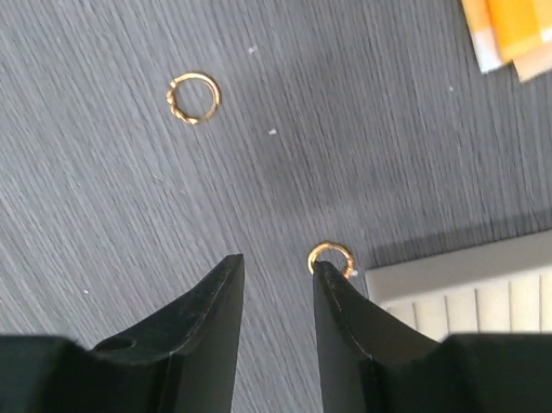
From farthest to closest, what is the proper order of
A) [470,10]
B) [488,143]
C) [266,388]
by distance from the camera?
[266,388], [488,143], [470,10]

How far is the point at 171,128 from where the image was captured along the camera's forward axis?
0.611ft

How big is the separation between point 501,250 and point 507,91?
2.83 inches

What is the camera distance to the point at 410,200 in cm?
19.7

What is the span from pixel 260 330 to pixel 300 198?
76 mm

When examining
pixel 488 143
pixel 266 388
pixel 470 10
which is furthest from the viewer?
pixel 266 388

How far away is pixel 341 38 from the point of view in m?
0.173

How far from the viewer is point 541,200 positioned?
0.196 m

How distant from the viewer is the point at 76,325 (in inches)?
8.73

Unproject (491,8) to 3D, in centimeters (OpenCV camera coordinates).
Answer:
(8.0, -7.4, 15.7)

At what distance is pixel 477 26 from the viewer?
0.162 meters

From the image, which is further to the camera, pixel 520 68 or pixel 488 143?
pixel 488 143

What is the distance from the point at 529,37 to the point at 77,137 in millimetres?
188

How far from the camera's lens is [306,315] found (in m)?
0.219

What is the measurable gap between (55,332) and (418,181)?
0.200 metres

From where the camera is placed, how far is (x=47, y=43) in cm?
17.5

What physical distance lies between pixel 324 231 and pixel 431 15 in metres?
0.103

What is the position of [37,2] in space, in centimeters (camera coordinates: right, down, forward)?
(-9.4, -8.0, 17.0)

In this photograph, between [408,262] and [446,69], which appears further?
[408,262]

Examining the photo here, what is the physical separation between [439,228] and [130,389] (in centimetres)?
18.1

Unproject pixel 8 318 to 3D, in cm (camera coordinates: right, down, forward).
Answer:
(-14.0, 5.9, 22.0)

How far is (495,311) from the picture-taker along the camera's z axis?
7.82 inches
